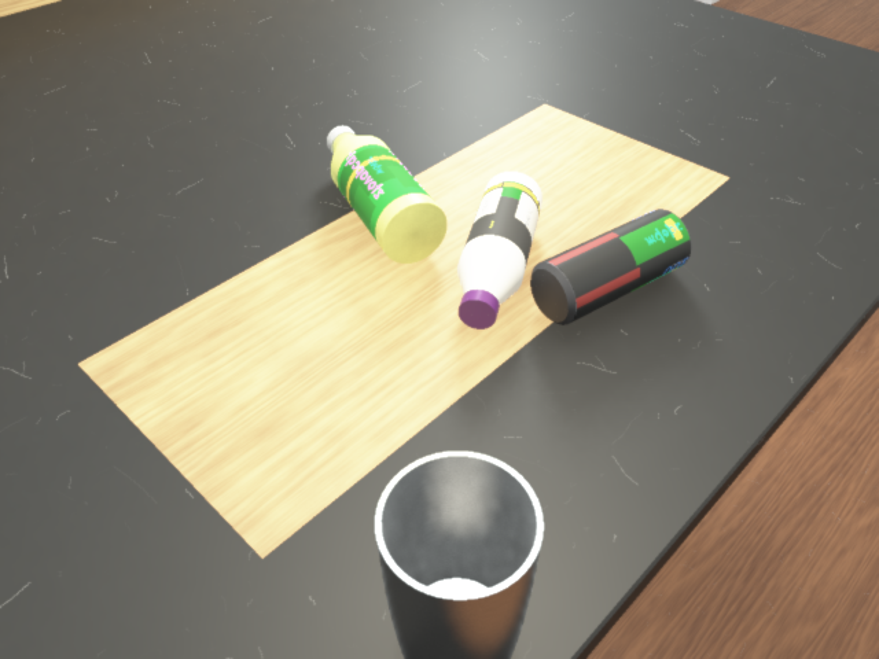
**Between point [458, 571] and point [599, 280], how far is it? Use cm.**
about 25cm

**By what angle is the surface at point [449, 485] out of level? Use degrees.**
about 89 degrees

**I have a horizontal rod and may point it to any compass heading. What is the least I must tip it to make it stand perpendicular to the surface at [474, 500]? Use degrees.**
about 1 degree

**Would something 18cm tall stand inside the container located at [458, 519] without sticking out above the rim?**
no

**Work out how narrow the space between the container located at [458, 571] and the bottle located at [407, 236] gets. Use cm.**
about 28cm

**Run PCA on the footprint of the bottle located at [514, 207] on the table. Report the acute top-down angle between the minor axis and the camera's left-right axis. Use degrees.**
about 14 degrees

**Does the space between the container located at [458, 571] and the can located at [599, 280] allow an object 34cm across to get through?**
no

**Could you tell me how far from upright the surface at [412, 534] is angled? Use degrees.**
about 2 degrees

